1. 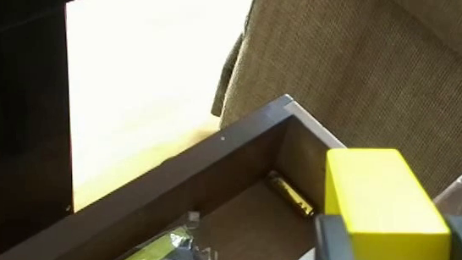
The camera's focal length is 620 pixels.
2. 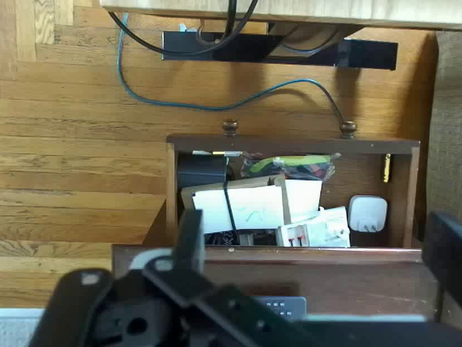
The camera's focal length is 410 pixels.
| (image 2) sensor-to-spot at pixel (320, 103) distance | 47.8 inches |
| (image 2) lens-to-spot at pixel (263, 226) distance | 25.3 inches |
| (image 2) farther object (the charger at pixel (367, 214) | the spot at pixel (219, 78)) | The spot at pixel (219, 78) |
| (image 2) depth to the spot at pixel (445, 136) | 43.7 inches |
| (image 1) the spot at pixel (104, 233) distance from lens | 15.0 inches |
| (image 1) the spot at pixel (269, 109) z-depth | 18.4 inches |
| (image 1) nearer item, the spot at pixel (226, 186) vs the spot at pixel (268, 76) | The spot at pixel (226, 186) |
